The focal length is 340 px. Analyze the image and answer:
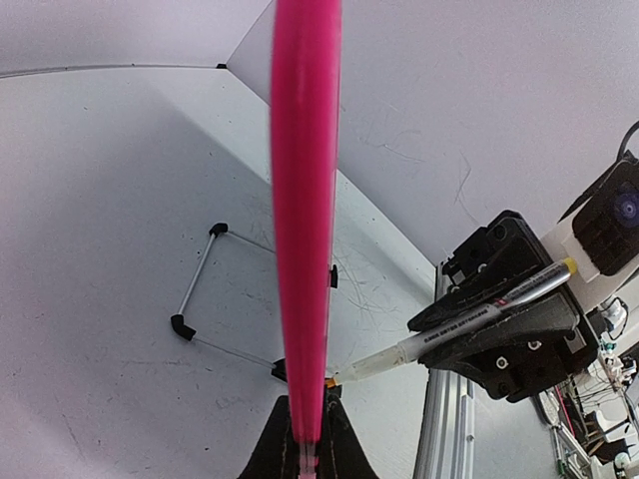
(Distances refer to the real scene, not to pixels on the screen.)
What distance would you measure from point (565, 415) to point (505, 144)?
0.810m

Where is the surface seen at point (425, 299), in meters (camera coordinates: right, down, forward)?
(0.222, 0.128, 0.624)

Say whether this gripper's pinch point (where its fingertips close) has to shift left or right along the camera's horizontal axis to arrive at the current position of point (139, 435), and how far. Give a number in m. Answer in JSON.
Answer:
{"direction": "left", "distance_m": 0.123}

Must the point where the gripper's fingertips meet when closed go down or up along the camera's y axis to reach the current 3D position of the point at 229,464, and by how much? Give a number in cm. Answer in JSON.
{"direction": "down", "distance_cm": 12.8}

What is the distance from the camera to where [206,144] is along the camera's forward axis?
1.620 ft

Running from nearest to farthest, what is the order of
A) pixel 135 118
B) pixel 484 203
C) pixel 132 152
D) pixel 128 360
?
pixel 128 360
pixel 132 152
pixel 135 118
pixel 484 203

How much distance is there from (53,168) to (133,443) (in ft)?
0.903

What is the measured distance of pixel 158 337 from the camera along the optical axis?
0.255m

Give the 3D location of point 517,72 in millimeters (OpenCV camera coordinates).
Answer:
(436, -339, 570)

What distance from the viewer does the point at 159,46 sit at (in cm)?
54.4

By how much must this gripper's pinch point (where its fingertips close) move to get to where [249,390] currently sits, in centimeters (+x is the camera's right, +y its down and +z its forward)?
(-5.5, 8.8, 18.3)

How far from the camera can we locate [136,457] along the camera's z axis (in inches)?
7.02

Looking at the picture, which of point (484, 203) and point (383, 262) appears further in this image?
point (484, 203)

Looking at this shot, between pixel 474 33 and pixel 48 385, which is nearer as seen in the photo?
pixel 48 385

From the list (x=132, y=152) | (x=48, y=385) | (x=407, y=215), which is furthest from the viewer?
(x=407, y=215)

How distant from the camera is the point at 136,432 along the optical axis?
0.191 metres

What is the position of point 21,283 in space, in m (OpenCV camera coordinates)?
(-0.226, 0.039, 0.196)

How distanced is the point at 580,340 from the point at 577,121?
669 mm

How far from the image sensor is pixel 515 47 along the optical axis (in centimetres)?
55.1

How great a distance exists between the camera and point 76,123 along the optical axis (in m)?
0.338

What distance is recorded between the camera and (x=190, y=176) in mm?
420

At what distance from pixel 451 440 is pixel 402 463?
107 mm

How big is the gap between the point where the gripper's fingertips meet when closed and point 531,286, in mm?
113

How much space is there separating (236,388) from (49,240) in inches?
8.26

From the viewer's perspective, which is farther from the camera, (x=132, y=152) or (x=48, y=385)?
(x=132, y=152)

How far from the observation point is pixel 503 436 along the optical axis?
473mm

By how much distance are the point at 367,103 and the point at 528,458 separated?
2.738 feet
